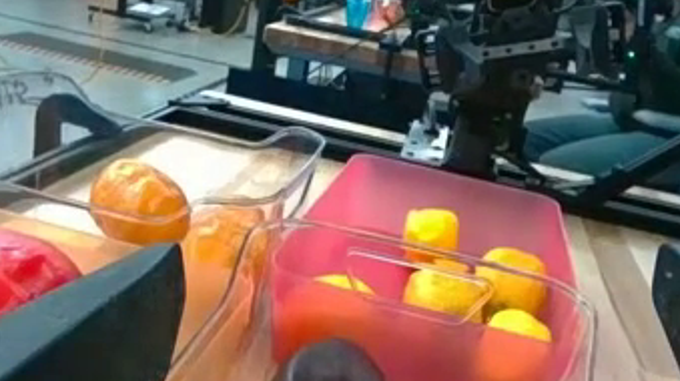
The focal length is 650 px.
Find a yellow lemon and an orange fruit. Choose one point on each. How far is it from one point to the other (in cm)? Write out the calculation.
Yellow lemon: at (440, 291), depth ≈ 41.2 cm
Orange fruit: at (133, 189), depth ≈ 46.1 cm
Offset in the image plane ≈ 22.1 cm
Depth offset = 46.1 - 41.2 = 4.9 cm
Distance = sqrt(offset in the image plane^2 + depth offset^2) = sqrt(22.1^2 + 4.9^2) = 22.6 cm
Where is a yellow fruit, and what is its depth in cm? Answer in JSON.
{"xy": [516, 291], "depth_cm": 44.4}
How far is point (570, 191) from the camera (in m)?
0.752
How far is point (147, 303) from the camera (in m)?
0.092
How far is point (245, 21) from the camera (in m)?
5.658
